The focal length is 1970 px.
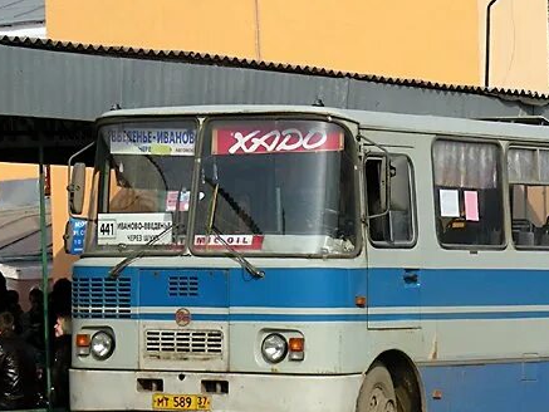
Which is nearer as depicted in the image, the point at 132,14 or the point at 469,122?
the point at 469,122

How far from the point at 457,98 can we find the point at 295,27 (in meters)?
12.5

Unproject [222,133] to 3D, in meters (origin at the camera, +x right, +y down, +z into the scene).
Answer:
(-0.39, -0.54, 14.76)

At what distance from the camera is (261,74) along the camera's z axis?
18085 millimetres

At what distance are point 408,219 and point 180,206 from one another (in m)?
1.77

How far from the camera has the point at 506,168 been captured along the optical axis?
53.6 ft

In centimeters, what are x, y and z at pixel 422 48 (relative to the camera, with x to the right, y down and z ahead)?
(239, -255, 3169)

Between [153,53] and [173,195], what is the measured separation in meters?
2.47

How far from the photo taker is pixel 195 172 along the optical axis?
14781 millimetres

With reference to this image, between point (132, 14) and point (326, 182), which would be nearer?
point (326, 182)

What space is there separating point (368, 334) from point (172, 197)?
1805mm

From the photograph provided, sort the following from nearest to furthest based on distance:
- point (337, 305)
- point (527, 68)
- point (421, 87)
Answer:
point (337, 305)
point (421, 87)
point (527, 68)

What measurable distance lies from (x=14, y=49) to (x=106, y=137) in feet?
3.95

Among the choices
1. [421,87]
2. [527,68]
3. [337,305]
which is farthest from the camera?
[527,68]

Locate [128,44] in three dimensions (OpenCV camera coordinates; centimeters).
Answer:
(-255, -283, 3462)

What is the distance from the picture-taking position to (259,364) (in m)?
14.3

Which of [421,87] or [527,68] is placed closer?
[421,87]

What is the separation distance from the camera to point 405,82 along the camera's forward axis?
780 inches

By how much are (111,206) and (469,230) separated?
2900mm

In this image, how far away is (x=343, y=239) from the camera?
566 inches

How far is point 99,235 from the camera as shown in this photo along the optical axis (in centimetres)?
1516

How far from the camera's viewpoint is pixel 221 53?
33.7 metres

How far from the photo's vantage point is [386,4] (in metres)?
32.1
